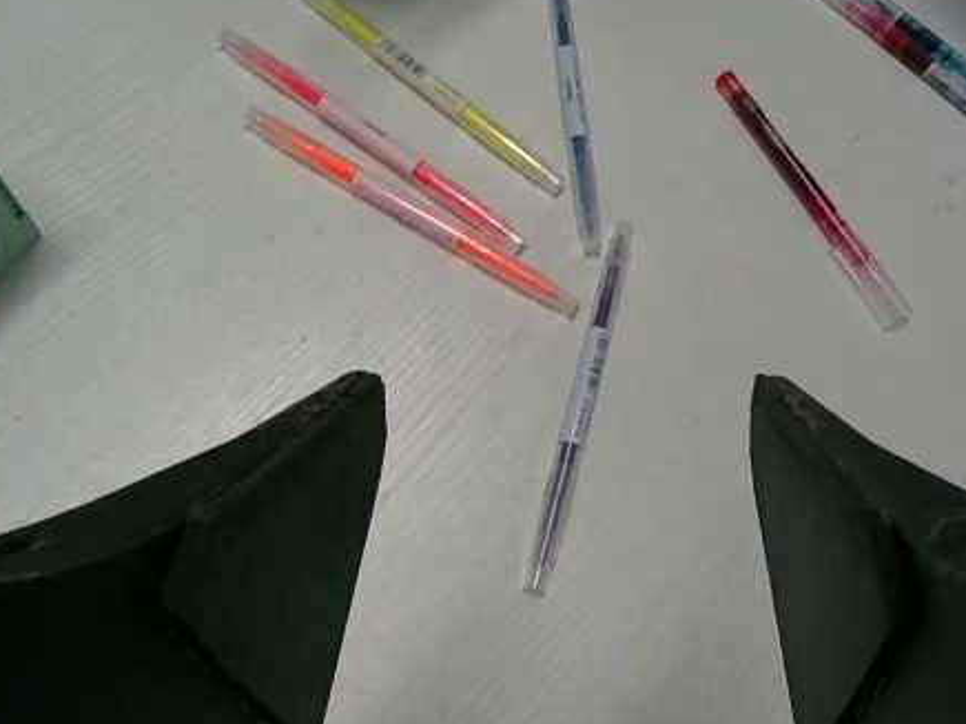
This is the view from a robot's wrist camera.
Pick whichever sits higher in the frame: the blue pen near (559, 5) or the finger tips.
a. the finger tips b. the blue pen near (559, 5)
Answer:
b
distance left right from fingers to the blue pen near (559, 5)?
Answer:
1.4 centimeters left
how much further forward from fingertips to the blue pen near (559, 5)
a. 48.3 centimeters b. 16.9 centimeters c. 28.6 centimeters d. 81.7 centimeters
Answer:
c
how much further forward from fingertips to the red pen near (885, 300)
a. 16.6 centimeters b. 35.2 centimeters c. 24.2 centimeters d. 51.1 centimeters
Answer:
a
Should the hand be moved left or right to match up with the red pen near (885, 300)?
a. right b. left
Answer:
a
